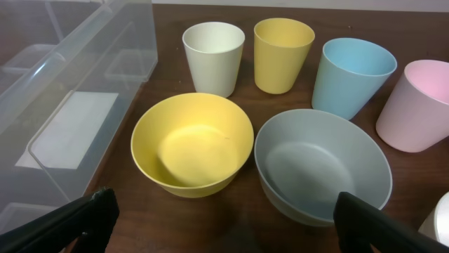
**Tell me whether the jaws would still fall short of the grey bowl located at column 321, row 164 once pushed 80 mm along their axis.**
Yes

**How far should the end effector advance along its axis to be level with the yellow bowl located at column 190, row 143?**
169 mm

**how far left or right do the fingers have to go to be in line with the grey bowl located at column 321, row 164**
111 mm to the right

**The yellow bowl located at column 190, row 143 is to the right of the end effector, true?**
No

